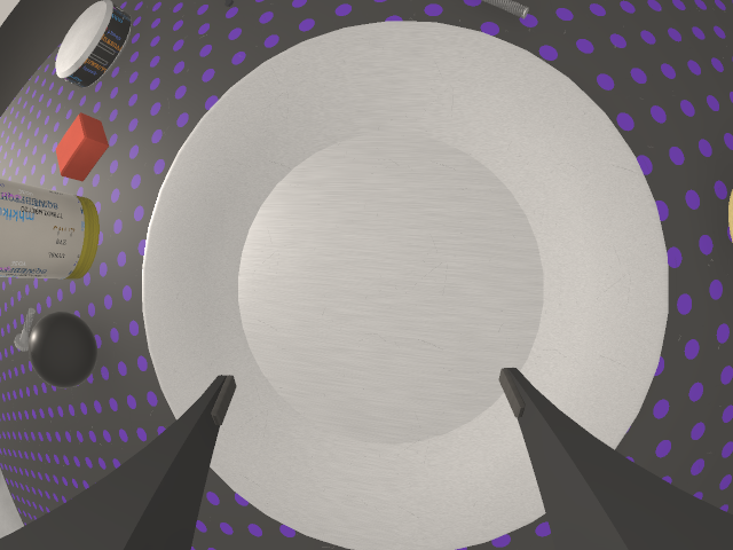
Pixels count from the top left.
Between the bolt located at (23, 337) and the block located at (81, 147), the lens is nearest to the block.
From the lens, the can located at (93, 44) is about 20.7 cm away.
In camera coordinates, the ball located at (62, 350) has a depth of 18.4 cm.
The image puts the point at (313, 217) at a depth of 18.4 cm.
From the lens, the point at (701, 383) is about 13.5 cm away.
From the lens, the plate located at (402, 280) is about 17.2 cm away.
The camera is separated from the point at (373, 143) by 17.7 cm.
